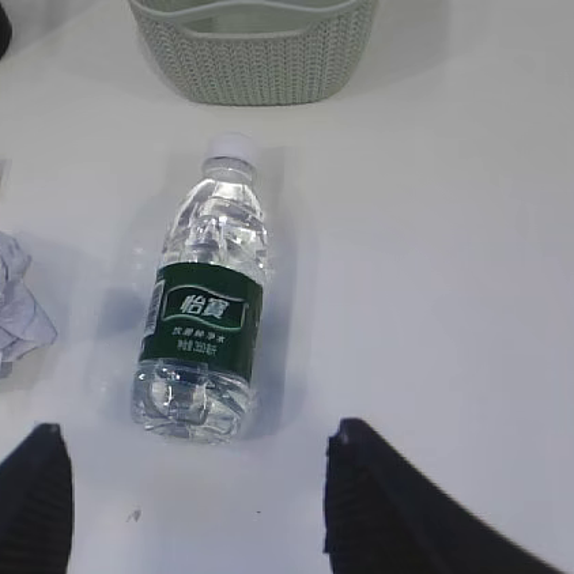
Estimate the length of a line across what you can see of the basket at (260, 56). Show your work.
True span ≈ 13.4 cm
Opposite edges: (147, 53), (363, 53)
Span in pixels = 363 - 147 = 216 px
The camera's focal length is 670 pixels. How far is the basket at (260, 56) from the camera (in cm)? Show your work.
Depth = focal length * true span / span in pixels = 670 * 13.4 / 216 = 41.6 cm
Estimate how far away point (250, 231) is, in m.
0.365
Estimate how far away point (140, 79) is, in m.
0.476
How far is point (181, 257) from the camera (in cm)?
35.3
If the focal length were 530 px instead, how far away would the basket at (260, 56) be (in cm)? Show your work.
Depth = focal length * true span / span in pixels = 530 * 13.4 / 216 = 32.9 cm
